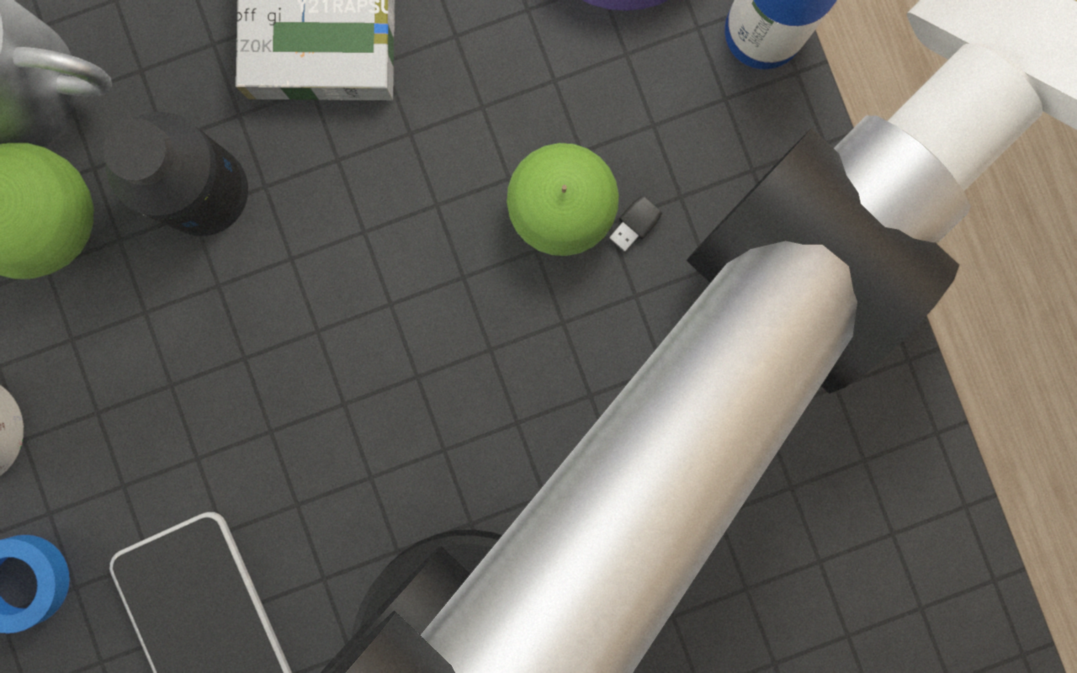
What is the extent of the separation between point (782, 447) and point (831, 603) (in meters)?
0.09

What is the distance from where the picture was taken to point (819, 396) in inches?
25.48

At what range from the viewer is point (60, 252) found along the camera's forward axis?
0.61 m

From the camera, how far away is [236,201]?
63.2 cm

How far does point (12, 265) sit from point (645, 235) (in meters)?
0.34

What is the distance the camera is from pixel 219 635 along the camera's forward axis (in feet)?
2.07

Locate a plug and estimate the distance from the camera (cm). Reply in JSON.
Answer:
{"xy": [635, 223], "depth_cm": 64.4}

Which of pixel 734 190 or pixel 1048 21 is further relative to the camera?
pixel 734 190

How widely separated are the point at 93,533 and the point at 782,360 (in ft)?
1.32

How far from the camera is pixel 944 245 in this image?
1.22 meters

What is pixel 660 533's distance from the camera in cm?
43.1

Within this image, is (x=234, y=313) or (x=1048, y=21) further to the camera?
(x=234, y=313)

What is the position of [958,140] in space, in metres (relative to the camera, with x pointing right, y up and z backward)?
(0.207, 0.097, -0.556)

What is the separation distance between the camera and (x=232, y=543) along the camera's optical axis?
0.64 m

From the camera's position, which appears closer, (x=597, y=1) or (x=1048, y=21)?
(x=1048, y=21)

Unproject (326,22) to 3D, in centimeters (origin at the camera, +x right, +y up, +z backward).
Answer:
(-11.8, 17.5, -62.9)

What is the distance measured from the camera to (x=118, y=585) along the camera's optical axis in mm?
633

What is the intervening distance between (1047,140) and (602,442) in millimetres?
648
